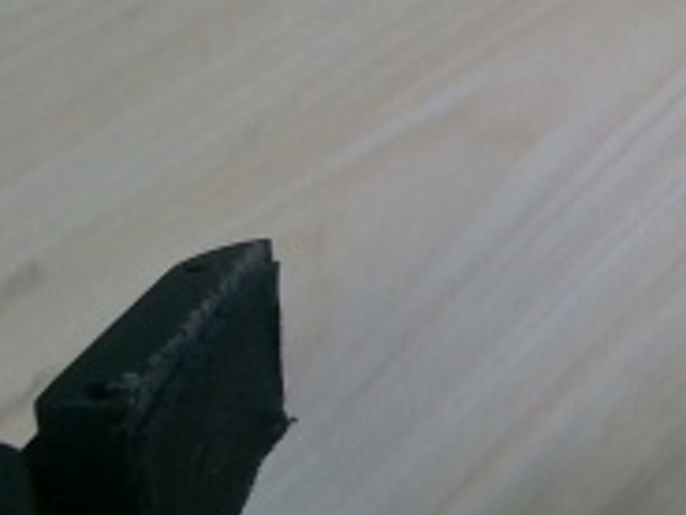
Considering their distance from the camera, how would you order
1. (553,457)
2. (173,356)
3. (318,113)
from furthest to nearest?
(318,113) → (553,457) → (173,356)

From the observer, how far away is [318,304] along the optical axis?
0.176 metres

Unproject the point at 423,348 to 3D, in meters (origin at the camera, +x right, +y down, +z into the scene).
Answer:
(0.017, 0.019, 0.166)

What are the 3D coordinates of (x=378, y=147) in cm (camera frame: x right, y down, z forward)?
(0.9, -2.6, 19.4)

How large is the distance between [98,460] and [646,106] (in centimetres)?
15.5

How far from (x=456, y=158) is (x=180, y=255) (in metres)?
0.065

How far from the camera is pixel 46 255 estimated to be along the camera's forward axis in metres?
0.195

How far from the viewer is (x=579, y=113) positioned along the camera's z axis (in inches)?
7.36

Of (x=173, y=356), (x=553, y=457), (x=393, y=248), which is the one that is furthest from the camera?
(x=393, y=248)

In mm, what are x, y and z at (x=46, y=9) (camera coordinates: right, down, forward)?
(-79, -68, 238)

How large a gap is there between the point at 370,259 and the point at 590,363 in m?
0.052

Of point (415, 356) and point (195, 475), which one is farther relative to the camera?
point (415, 356)

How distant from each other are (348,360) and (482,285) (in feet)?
0.104

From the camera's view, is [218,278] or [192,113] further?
[192,113]

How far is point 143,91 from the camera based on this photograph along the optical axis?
0.709 ft

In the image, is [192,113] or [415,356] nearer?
[415,356]

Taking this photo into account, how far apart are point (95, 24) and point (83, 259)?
2.93 inches

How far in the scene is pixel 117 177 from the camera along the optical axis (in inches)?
8.00

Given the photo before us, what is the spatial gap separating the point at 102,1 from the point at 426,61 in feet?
0.307

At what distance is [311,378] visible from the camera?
16.8 cm

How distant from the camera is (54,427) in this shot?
7.1 centimetres

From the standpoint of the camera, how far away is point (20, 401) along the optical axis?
0.583ft

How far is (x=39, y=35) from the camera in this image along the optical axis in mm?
234
